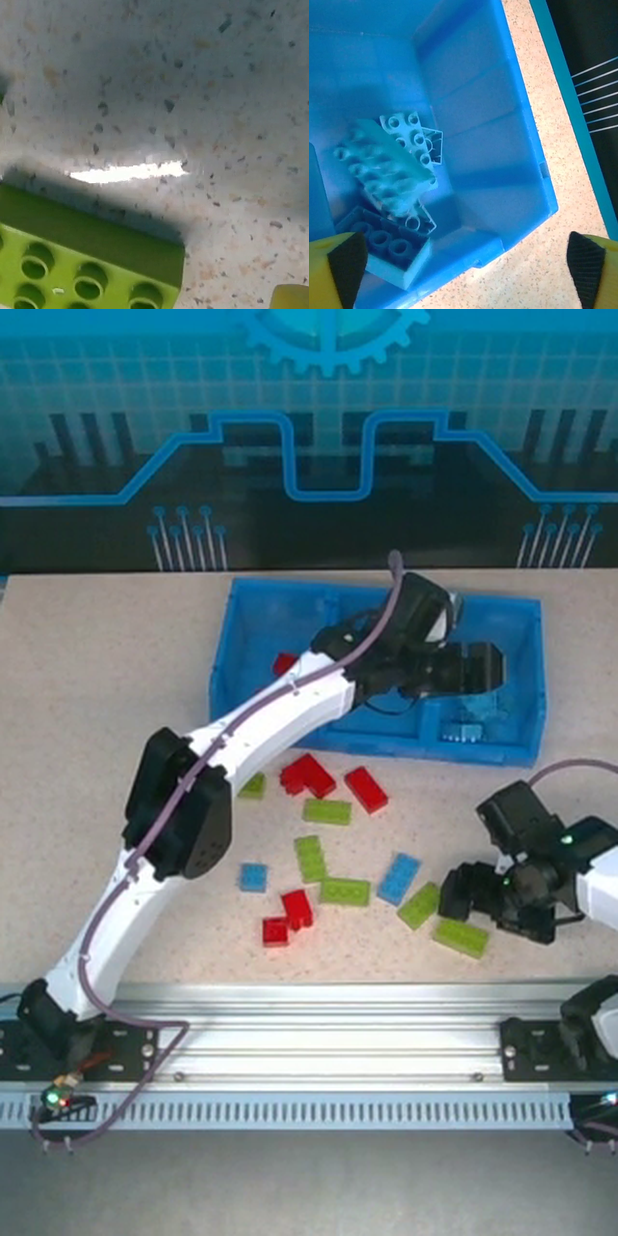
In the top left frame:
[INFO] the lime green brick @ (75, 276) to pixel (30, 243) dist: 1.6 cm
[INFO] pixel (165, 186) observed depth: 12.0 cm
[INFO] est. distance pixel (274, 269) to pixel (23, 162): 8.2 cm
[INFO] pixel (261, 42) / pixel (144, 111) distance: 3.4 cm
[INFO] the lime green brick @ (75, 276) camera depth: 11.3 cm
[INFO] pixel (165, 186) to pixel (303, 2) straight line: 5.8 cm
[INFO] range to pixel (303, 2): 9.7 cm
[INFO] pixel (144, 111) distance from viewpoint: 11.2 cm
